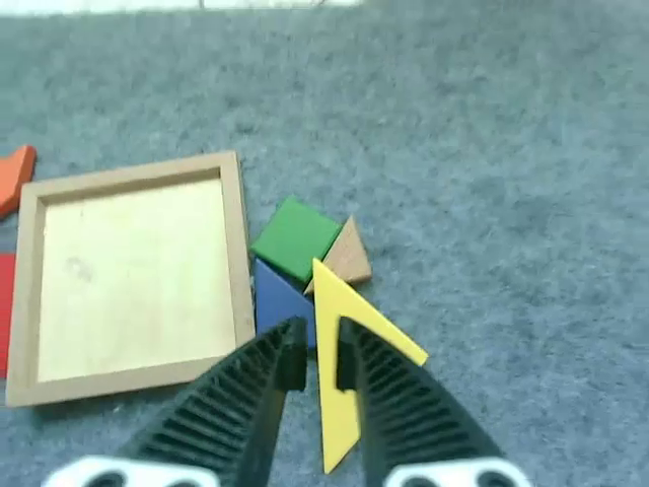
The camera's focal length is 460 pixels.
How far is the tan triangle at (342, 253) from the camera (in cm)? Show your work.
Actual size ≈ 2.0 cm
Edge pixels: (323, 260), (363, 246)
Size in the image = √((363 - 323)² + (260 - 246)²) = 42 px
Distance from the camera = focal length × actual size / size in the image = 460 × 2.0 / 42 = 21.9 cm
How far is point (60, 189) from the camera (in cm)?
24.9
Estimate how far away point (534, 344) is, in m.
0.201
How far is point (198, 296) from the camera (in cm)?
22.6
